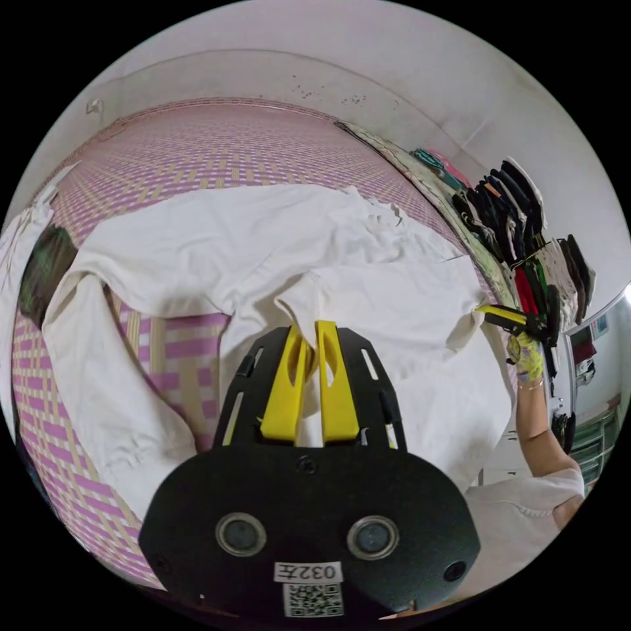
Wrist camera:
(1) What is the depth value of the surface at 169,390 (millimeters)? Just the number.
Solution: 119
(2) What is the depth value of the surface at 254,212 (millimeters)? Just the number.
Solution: 225
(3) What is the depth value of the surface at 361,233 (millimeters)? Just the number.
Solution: 291
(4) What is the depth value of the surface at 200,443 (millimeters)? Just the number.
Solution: 112
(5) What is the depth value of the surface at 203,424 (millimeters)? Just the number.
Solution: 120
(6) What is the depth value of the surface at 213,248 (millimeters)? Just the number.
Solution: 180
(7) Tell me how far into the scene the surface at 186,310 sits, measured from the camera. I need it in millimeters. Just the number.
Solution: 149
